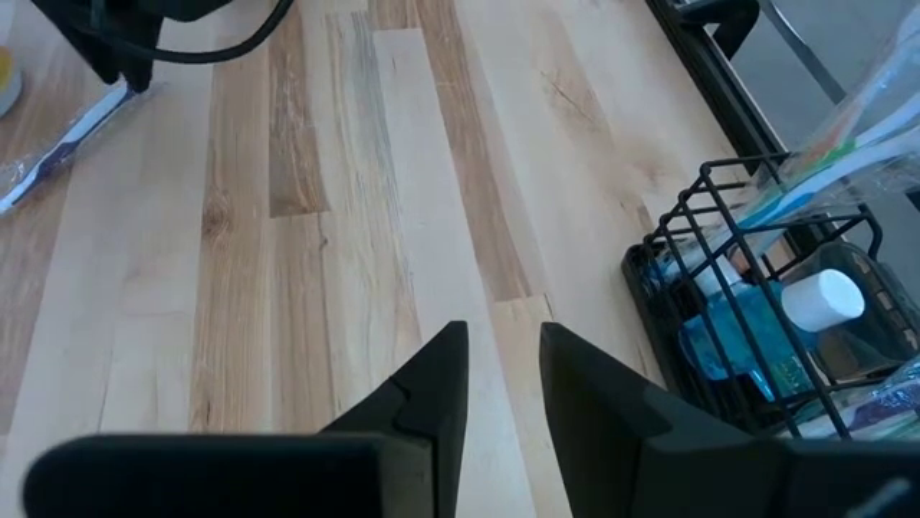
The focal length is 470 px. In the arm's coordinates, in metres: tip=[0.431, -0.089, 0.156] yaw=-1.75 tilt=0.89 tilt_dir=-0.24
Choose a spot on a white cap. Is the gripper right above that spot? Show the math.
White cap: pixel (822, 300)
Where the gripper would land: (459, 448)
Gap right in the picture: about 0.149 m
Gap up in the picture: about 0.046 m
Picture right, in the arm's axes = (cos(yaw), sin(yaw)) = (cos(-1.75), sin(-1.75)) = (-0.178, -0.984)
Picture up, in the arm's axes = (-sin(yaw), cos(yaw)) = (0.984, -0.178)
Move = gap right * picture right + gap up * picture up = 0.149 * (-0.178, -0.984) + 0.046 * (0.984, -0.178) = (0.019, -0.155) m
Goal = tip + move = (0.431, -0.089) + (0.019, -0.155) = (0.450, -0.244) m
Distance to move = sqrt(0.019^2 + (-0.155)^2) = 0.156 m
Lined up (within 0.02 m)? 0.156 >= 0.02, so no
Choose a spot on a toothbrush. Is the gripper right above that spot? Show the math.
Toothbrush: pixel (122, 94)
Where the gripper would land: (459, 448)
Gap right in the picture: about -0.257 m
Gap up in the picture: about 0.244 m
Picture right, in the arm's axes = (cos(yaw), sin(yaw)) = (cos(-1.75), sin(-1.75)) = (-0.178, -0.984)
Picture up, in the arm's axes = (-sin(yaw), cos(yaw)) = (0.984, -0.178)
Move = gap right * picture right + gap up * picture up = -0.257 * (-0.178, -0.984) + 0.244 * (0.984, -0.178) = (0.286, 0.209) m
Goal = tip + move = (0.431, -0.089) + (0.286, 0.209) = (0.717, 0.120) m
Distance to move = sqrt(0.286^2 + 0.209^2) = 0.354 m
Lined up (within 0.02 m)? 0.354 >= 0.02, so no
